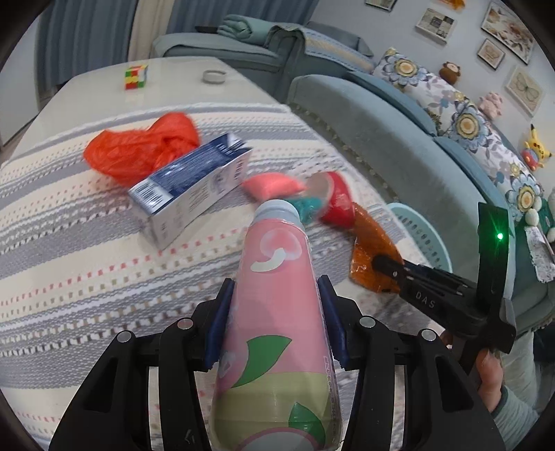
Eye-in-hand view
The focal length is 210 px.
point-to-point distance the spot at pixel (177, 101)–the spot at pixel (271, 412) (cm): 50
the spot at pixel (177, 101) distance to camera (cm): 36
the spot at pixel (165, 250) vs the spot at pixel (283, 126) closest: spot at pixel (165, 250)
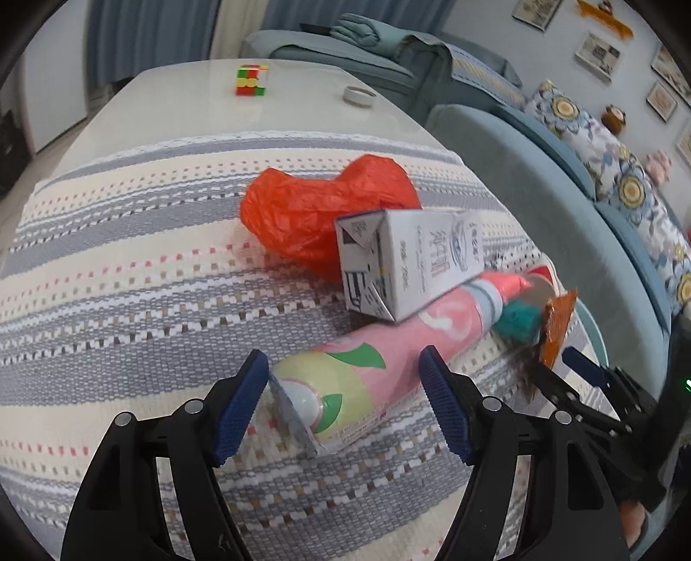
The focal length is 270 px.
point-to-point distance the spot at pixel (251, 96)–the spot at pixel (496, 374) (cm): 54
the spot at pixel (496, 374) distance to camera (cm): 19
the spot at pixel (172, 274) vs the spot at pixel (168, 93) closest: spot at pixel (172, 274)
